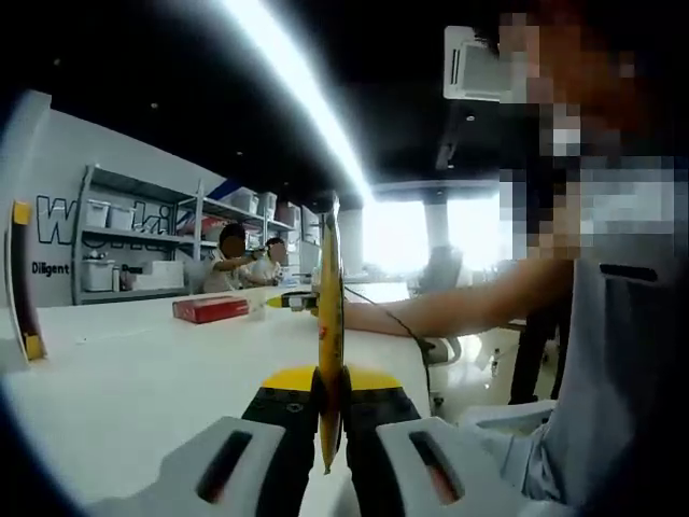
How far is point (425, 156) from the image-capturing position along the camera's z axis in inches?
131.18

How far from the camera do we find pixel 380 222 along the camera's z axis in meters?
4.736

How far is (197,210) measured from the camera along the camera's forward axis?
96.81 inches

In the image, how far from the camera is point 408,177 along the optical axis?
164.72 inches

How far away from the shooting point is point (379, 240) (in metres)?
4.672

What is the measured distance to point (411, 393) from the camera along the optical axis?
22.6cm

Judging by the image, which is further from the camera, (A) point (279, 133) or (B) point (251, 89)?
(A) point (279, 133)

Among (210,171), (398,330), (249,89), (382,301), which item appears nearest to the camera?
(398,330)

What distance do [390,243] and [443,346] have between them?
3.730 m

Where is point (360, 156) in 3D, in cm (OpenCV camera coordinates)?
(35.3, -176.2, 355.5)

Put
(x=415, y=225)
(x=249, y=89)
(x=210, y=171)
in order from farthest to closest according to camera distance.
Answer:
(x=415, y=225) > (x=210, y=171) > (x=249, y=89)

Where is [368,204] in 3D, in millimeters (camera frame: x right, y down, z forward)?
(649, -1255, 4881)

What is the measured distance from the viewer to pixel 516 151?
2.509 meters

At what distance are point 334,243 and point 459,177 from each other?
4760mm

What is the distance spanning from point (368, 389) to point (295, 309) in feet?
1.655

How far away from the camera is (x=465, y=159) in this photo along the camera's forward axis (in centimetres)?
320.1

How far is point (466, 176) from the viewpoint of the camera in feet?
12.369

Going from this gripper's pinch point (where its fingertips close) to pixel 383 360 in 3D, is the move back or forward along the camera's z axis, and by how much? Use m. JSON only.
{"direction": "forward", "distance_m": 0.216}

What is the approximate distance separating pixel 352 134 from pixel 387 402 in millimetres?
3387

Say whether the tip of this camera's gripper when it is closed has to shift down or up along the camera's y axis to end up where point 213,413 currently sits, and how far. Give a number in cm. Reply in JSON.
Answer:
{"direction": "down", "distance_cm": 11.4}

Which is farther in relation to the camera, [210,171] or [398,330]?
[210,171]

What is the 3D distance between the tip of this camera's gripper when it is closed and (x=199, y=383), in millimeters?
246

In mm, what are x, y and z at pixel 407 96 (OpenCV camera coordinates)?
(766, -1846, 1978)

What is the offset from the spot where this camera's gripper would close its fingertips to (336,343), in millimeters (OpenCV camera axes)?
(1, -13, -24)

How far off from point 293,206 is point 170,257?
2.738 metres

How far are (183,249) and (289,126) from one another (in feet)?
7.531

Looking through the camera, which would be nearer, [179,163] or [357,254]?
[179,163]
